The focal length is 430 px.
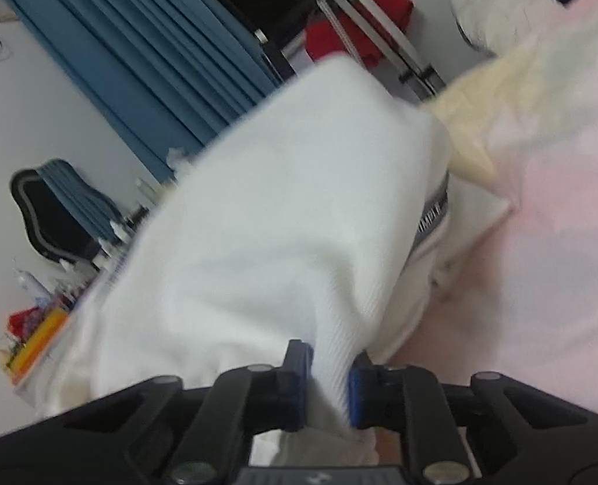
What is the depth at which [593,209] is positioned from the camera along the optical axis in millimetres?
199

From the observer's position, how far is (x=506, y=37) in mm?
825

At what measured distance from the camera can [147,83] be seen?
191.7 centimetres

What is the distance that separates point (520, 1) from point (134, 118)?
1855 mm

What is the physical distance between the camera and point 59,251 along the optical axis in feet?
5.189

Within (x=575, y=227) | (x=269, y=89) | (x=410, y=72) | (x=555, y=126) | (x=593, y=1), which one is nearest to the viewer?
(x=575, y=227)

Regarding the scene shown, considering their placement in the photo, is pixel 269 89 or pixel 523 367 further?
pixel 269 89

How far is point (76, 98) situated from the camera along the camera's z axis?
2.020 metres

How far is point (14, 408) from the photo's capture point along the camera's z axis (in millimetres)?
1229

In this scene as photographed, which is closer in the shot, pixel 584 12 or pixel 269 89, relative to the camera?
pixel 584 12

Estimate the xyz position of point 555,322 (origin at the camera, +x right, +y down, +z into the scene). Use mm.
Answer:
(118, 37, 173)

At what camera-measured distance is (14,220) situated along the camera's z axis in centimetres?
153.8

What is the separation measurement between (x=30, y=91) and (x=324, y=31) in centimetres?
153.5

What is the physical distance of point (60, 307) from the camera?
4.272 ft

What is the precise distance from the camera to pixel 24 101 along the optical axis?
1776 millimetres

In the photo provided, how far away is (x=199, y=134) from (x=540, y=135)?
6.213 ft

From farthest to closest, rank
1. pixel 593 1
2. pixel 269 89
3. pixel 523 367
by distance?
1. pixel 269 89
2. pixel 593 1
3. pixel 523 367

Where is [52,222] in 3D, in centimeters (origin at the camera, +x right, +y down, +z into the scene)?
(-106.2, -9.0, 165.1)

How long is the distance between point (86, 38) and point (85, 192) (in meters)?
0.825

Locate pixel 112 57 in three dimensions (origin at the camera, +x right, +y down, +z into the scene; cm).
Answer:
(-95.3, -93.5, 191.0)

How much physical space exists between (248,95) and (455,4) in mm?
982

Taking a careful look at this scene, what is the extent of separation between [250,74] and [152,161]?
0.771m
